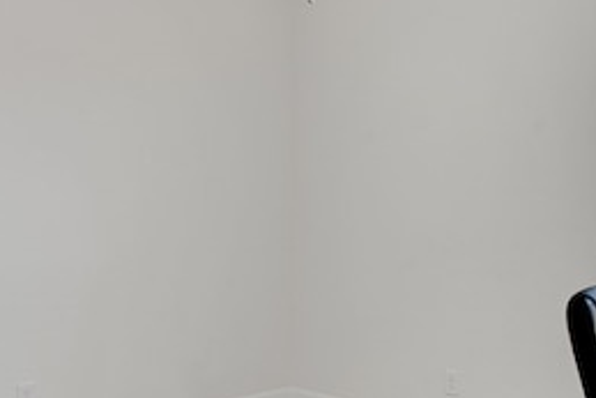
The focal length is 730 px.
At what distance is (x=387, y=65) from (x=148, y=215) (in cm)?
160

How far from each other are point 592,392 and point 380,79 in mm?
2680

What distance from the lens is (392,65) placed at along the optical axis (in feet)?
13.8

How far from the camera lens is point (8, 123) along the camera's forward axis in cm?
354

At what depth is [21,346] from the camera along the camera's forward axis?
3548 mm

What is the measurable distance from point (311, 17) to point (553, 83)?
5.91 feet

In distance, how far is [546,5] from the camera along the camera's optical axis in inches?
137

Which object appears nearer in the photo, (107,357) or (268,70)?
(107,357)

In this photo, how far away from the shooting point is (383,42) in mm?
4256

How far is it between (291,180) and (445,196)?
126 centimetres

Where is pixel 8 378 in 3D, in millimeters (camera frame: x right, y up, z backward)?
(-1383, -862, -3498)

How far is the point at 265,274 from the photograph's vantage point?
465cm

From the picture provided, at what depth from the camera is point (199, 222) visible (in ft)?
14.2

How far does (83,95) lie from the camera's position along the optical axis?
3.83m

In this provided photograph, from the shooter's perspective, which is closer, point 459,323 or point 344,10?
point 459,323

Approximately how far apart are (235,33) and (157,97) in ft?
2.38

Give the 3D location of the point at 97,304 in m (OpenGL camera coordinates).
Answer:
(-1.05, -0.56, -3.84)

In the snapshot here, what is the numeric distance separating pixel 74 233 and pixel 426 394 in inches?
80.9

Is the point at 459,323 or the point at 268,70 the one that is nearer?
the point at 459,323

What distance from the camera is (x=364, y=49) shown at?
14.3 ft

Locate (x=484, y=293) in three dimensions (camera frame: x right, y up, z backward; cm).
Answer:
(95, -49, -369)
